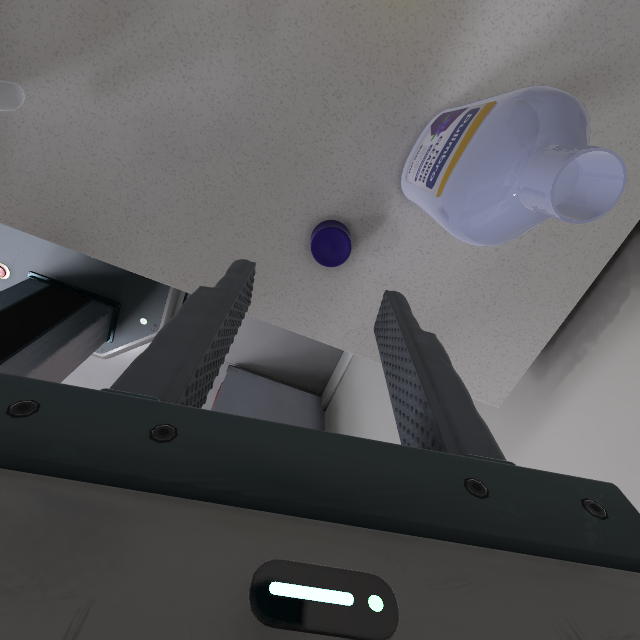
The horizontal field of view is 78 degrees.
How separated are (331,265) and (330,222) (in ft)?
0.14

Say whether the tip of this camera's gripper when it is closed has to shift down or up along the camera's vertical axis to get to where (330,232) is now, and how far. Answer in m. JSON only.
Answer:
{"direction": "up", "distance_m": 0.068}

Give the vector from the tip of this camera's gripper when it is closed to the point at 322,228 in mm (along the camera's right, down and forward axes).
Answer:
(4, -72, 155)

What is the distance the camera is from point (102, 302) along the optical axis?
3.660 ft

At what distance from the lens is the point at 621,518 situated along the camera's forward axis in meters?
0.07

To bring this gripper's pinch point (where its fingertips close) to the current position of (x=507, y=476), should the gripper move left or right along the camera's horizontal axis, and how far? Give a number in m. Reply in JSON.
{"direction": "right", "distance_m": 0.039}

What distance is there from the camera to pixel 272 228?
15.41 inches

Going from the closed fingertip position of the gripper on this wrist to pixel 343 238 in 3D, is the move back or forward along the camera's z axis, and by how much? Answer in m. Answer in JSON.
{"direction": "forward", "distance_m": 0.155}

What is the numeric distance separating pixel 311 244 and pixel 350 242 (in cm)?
3.6

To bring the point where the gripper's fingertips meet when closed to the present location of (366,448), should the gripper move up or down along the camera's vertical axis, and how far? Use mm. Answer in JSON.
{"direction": "down", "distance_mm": 38}

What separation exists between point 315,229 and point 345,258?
0.04m

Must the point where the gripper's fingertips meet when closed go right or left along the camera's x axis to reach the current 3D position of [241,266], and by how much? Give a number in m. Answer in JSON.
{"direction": "left", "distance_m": 0.036}

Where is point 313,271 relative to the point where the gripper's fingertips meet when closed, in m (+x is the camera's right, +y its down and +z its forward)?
(-0.005, -0.038, 0.202)

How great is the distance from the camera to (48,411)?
0.07 metres

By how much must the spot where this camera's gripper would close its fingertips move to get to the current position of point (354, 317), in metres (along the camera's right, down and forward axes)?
(0.040, 0.010, 0.223)

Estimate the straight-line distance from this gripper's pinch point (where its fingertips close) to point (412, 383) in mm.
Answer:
87

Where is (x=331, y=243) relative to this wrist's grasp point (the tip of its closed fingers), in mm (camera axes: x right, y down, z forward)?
(12, -59, 157)

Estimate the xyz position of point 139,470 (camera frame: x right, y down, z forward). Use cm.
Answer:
(-2.8, 2.4, 6.2)

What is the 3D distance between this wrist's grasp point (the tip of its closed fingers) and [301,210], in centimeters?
20.0

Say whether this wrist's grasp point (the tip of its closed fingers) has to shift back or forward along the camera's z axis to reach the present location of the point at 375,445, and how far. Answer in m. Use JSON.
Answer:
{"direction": "back", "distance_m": 0.129}
